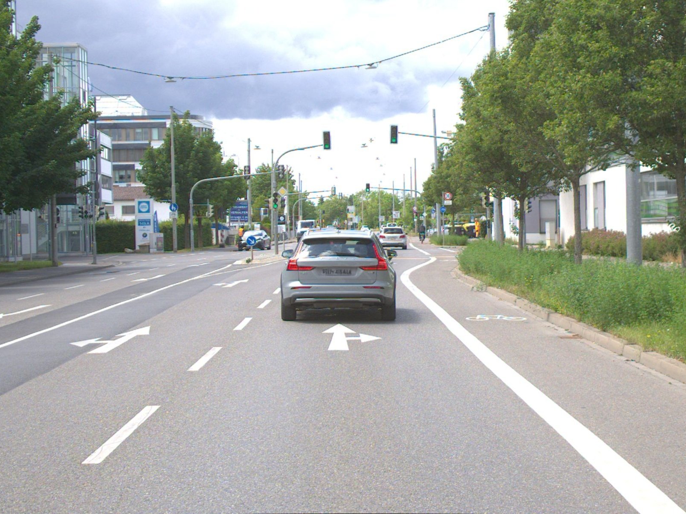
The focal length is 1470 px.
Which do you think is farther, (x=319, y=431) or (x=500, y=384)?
(x=500, y=384)

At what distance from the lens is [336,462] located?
30.6 feet

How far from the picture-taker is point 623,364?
50.7ft

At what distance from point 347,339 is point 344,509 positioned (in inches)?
426

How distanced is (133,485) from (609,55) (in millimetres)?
15009

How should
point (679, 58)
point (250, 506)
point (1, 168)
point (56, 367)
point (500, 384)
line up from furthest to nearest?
point (1, 168), point (679, 58), point (56, 367), point (500, 384), point (250, 506)

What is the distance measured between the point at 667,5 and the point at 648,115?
1636mm

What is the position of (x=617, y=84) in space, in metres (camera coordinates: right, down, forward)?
(4.06, -2.54, 21.70)

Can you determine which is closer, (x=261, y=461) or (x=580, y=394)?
(x=261, y=461)

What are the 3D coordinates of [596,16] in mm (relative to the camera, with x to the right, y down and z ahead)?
(3875, -3649, 22406)

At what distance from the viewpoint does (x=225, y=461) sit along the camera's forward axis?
939 cm

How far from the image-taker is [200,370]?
14991 mm

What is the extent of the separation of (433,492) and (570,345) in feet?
33.1

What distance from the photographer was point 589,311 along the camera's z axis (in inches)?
853

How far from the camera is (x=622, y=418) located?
11331mm

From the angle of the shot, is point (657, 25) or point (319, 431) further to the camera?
point (657, 25)

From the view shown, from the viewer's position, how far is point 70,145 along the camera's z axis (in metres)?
63.3

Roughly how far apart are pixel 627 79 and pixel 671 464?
1328 centimetres

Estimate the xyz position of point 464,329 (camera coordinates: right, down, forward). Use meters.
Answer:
(1.72, 1.01, 20.69)

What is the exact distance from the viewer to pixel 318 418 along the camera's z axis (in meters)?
11.4

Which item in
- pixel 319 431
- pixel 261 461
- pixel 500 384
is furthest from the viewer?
pixel 500 384

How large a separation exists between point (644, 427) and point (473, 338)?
825 centimetres

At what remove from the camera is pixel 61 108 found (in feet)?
204
